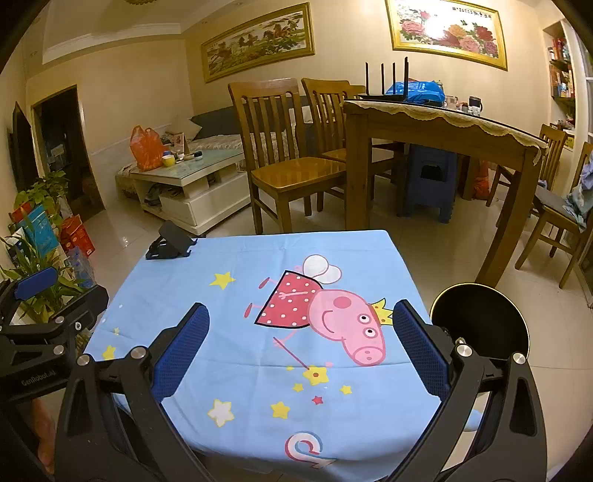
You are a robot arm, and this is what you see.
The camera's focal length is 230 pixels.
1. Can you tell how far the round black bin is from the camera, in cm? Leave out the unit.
38.3
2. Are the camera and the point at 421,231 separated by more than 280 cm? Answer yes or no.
No
